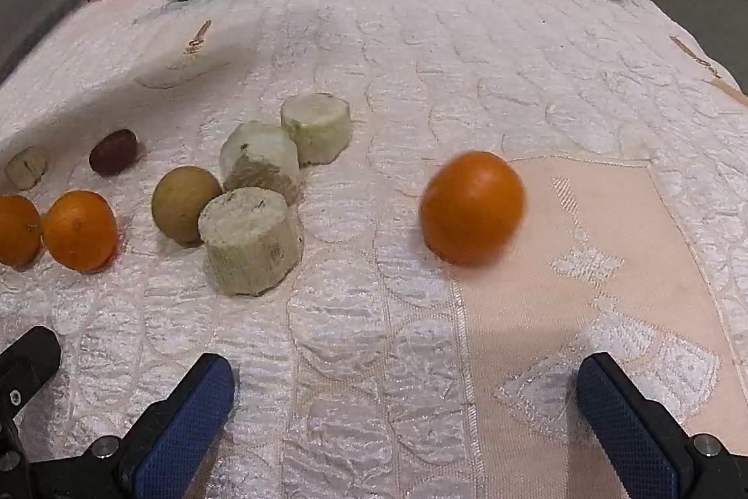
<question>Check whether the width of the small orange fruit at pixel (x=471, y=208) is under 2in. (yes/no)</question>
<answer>Yes.</answer>
